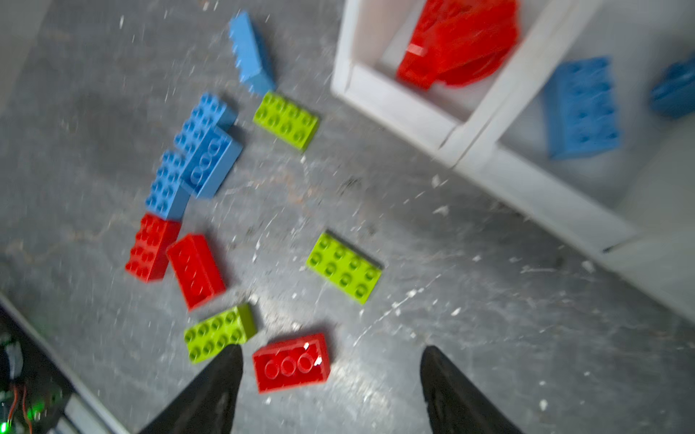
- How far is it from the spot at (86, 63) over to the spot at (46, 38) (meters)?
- About 0.098 meters.
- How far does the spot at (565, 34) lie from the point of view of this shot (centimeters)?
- About 13.0 centimeters.
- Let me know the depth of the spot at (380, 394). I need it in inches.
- About 8.4 inches.
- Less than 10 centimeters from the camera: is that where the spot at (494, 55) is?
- No.
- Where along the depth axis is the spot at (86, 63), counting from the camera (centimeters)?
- About 32.7 centimeters.
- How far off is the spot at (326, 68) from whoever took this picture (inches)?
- About 9.7 inches.
